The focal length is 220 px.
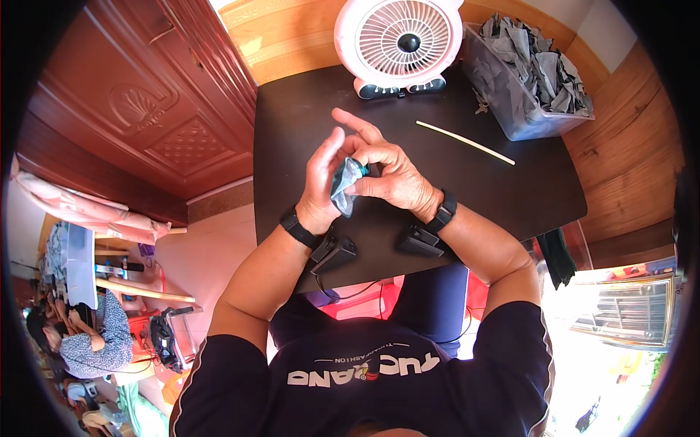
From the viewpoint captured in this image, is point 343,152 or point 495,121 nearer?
point 343,152

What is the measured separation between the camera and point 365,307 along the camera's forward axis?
0.857 m

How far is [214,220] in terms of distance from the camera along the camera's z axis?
120.1 cm

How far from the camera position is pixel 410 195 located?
0.877 feet

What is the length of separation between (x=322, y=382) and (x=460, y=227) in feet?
0.854

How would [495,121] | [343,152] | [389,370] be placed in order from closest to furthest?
[389,370] < [343,152] < [495,121]

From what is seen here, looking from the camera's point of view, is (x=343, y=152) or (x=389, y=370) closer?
(x=389, y=370)

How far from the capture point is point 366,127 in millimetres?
268

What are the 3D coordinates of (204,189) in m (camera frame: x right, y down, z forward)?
(-0.904, -0.215, 1.191)

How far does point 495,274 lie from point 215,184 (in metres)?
1.403

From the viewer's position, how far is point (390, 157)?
259 mm

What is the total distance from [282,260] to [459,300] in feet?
1.094

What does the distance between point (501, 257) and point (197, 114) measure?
1.004m

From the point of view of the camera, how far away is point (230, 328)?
0.239 m

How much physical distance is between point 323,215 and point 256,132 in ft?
0.900

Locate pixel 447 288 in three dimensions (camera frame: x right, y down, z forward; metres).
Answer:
(0.186, 0.121, 0.372)

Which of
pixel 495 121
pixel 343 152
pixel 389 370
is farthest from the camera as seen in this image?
pixel 495 121

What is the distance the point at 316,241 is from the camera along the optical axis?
0.304 metres

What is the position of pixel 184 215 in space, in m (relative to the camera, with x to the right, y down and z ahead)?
(-1.097, -0.056, 1.219)

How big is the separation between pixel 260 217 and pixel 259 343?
0.722 feet

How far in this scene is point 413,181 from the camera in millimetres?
263

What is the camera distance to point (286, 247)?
289mm
